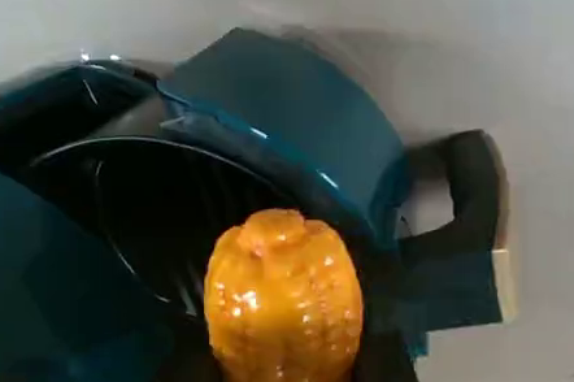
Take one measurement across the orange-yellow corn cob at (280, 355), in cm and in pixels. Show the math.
Real span ≈ 3.4 cm
Edge pixels: (217, 356), (355, 355)
Span in pixels = sqrt((355 - 217)^2 + (356 - 355)^2) = 138 px
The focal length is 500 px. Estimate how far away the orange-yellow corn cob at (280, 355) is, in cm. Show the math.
Distance from the camera = focal length * real span / span in pixels = 500 * 3.4 / 138 = 12.3 cm
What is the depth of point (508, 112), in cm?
27.8
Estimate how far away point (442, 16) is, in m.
0.263
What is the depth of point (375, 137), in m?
0.244
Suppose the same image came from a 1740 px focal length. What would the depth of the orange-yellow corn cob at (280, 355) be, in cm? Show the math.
Distance from the camera = focal length * real span / span in pixels = 1740 * 3.4 / 138 = 42.9 cm
